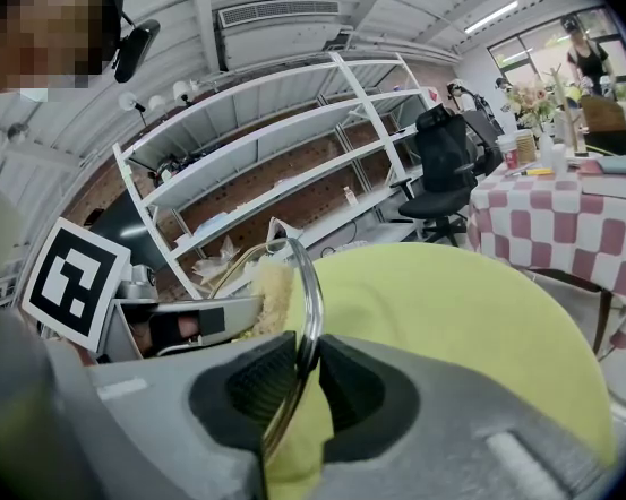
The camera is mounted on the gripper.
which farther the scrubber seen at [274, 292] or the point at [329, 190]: The point at [329, 190].
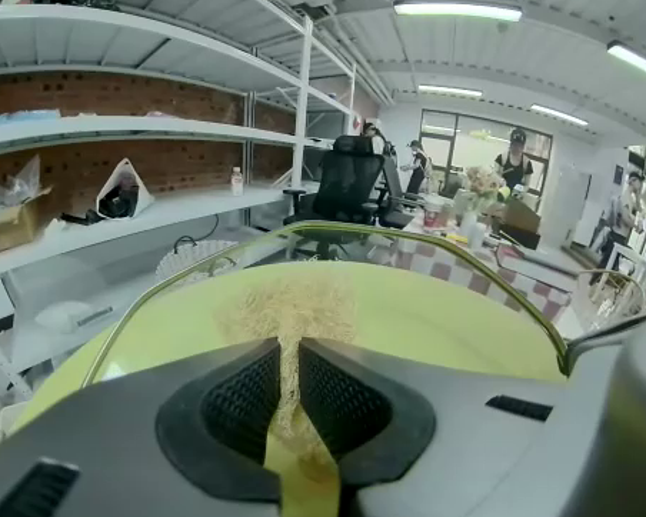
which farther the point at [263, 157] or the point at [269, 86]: The point at [263, 157].
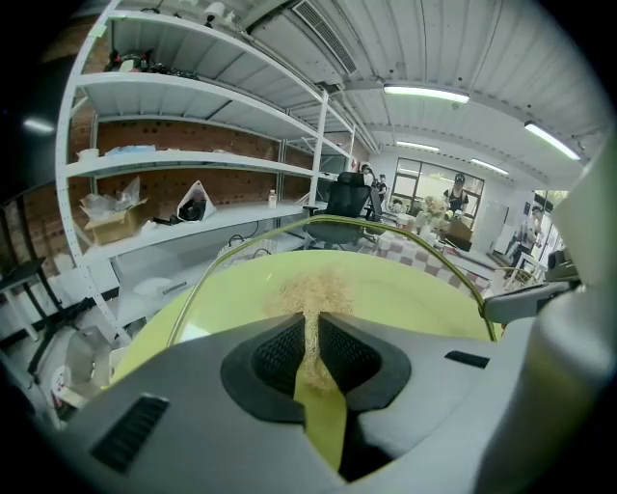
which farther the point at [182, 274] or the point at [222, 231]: The point at [222, 231].
